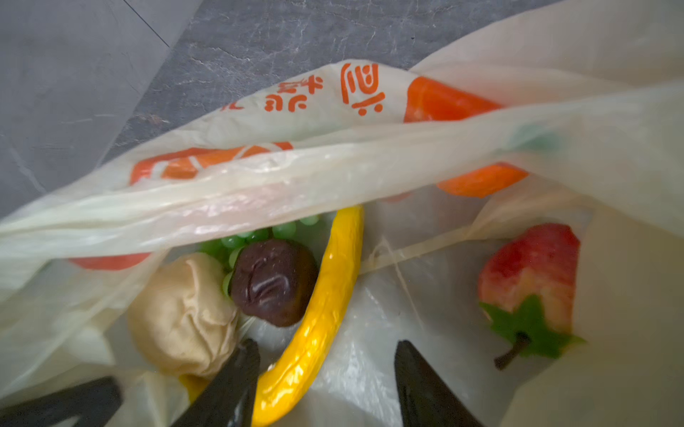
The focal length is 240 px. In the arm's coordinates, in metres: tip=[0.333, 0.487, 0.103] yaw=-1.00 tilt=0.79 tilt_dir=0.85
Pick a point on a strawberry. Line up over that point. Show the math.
Strawberry: at (529, 269)
Going straight down, the gripper lands at: (358, 321)
Error right in the picture ≈ 0.093 m
Error up in the picture ≈ 0.030 m
Picture right, in the arm's axes = (cos(yaw), sin(yaw)) = (cos(-1.00), sin(-1.00)) = (0.540, -0.841)
Picture up, in the arm's axes = (-sin(yaw), cos(yaw)) = (0.841, 0.540)
Move = error right · picture right + error up · picture up = 0.093 · (0.540, -0.841) + 0.030 · (0.841, 0.540) = (0.075, -0.062) m
Target = tip + move = (0.333, 0.487) + (0.075, -0.062) = (0.408, 0.425) m
Distance to move = √(0.075² + (-0.062)²) = 0.097 m
Lined up before the move (within 0.02 m)? 0.097 ≥ 0.02, so no
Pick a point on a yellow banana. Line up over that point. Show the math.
Yellow banana: at (333, 281)
Going straight down, the gripper lands at: (358, 321)
Error right in the picture ≈ -0.010 m
Error up in the picture ≈ 0.025 m
Picture right, in the arm's axes = (cos(yaw), sin(yaw)) = (cos(-1.00), sin(-1.00)) = (0.540, -0.841)
Picture up, in the arm's axes = (-sin(yaw), cos(yaw)) = (0.841, 0.540)
Move = error right · picture right + error up · picture up = -0.010 · (0.540, -0.841) + 0.025 · (0.841, 0.540) = (0.016, 0.022) m
Target = tip + move = (0.333, 0.487) + (0.016, 0.022) = (0.349, 0.509) m
Distance to move = √(0.016² + 0.022²) = 0.027 m
Lined up before the move (within 0.02 m)? 0.027 ≥ 0.02, so no
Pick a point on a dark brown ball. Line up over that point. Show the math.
Dark brown ball: at (273, 281)
Going straight down, the gripper lands at: (358, 321)
Error right in the picture ≈ -0.044 m
Error up in the picture ≈ 0.026 m
Picture right, in the arm's axes = (cos(yaw), sin(yaw)) = (cos(-1.00), sin(-1.00)) = (0.540, -0.841)
Picture up, in the arm's axes = (-sin(yaw), cos(yaw)) = (0.841, 0.540)
Move = error right · picture right + error up · picture up = -0.044 · (0.540, -0.841) + 0.026 · (0.841, 0.540) = (-0.002, 0.051) m
Target = tip + move = (0.333, 0.487) + (-0.002, 0.051) = (0.331, 0.538) m
Distance to move = √((-0.002)² + 0.051²) = 0.051 m
Lined up before the move (within 0.02 m)? 0.051 ≥ 0.02, so no
